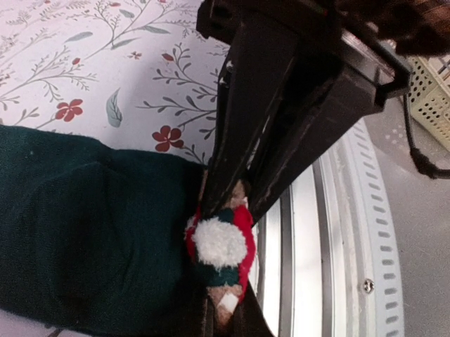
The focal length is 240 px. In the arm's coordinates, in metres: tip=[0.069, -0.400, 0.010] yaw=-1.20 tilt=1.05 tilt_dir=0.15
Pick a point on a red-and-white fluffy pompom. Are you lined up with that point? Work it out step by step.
Red-and-white fluffy pompom: pixel (219, 242)
Going straight down, the gripper lands at: (217, 287)
Gap right in the picture ≈ -0.011 m
Gap up in the picture ≈ 0.014 m
Picture right, in the arm's axes = (cos(yaw), sin(yaw)) = (cos(-1.20), sin(-1.20)) = (0.362, -0.932)
Picture up, in the arm's axes = (-sin(yaw), cos(yaw)) = (0.932, 0.362)
Move = gap right × picture right + gap up × picture up = -0.011 × (0.362, -0.932) + 0.014 × (0.932, 0.362) = (0.009, 0.015) m
Target = tip + move = (0.069, -0.400) + (0.009, 0.015) = (0.078, -0.385) m
Length of the move = √(0.009² + 0.015²) = 0.017 m
Lined up (within 0.02 m)? 0.017 < 0.02, so yes
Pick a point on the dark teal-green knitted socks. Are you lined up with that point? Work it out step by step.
Dark teal-green knitted socks: pixel (84, 232)
Going straight down, the gripper lands at: (217, 287)
Gap right in the picture ≈ -0.058 m
Gap up in the picture ≈ 0.014 m
Picture right, in the arm's axes = (cos(yaw), sin(yaw)) = (cos(-1.20), sin(-1.20)) = (0.362, -0.932)
Picture up, in the arm's axes = (-sin(yaw), cos(yaw)) = (0.932, 0.362)
Move = gap right × picture right + gap up × picture up = -0.058 × (0.362, -0.932) + 0.014 × (0.932, 0.362) = (-0.008, 0.059) m
Target = tip + move = (0.069, -0.400) + (-0.008, 0.059) = (0.061, -0.341) m
Length of the move = √((-0.008)² + 0.059²) = 0.060 m
Lined up (within 0.02 m)? 0.060 ≥ 0.02, so no
